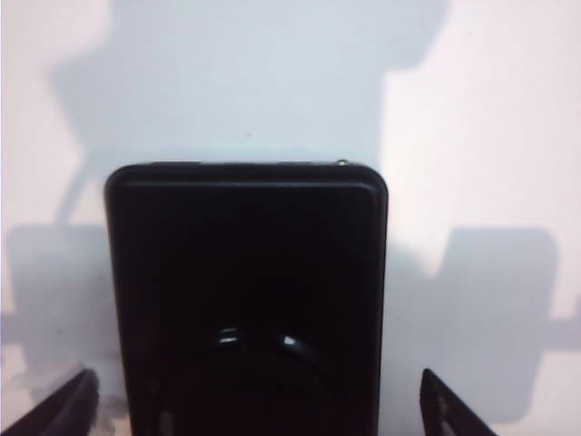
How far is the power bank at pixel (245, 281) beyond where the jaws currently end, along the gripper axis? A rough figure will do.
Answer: 0.02 m
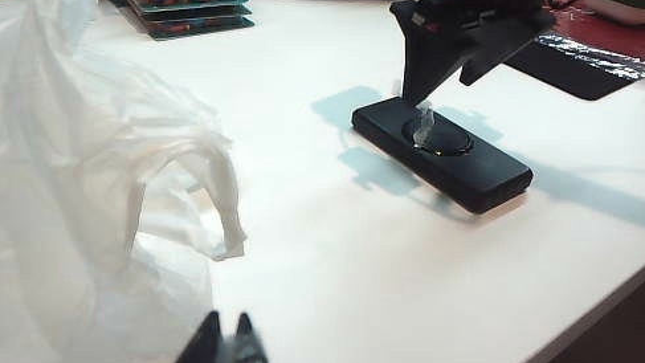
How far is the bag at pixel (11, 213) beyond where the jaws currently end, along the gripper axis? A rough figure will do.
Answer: 0.13 m
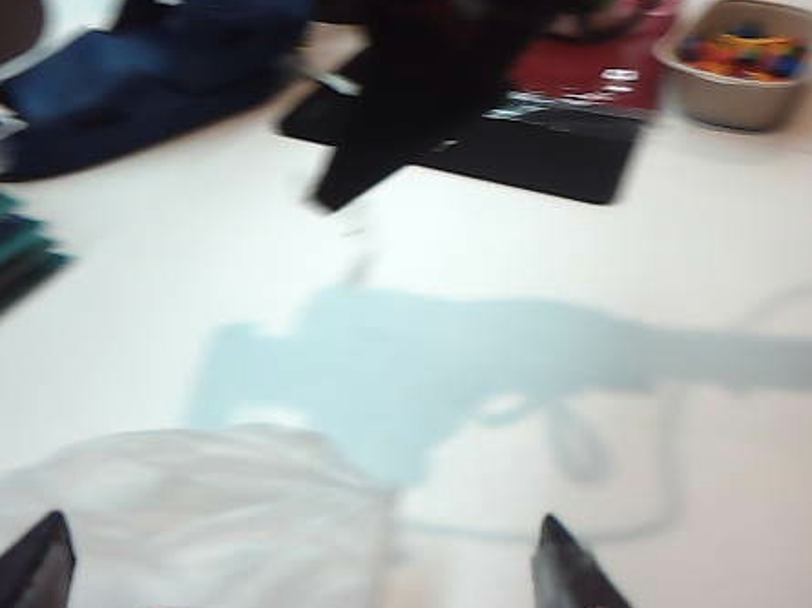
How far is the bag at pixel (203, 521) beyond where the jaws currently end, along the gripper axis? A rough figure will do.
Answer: 0.21 m
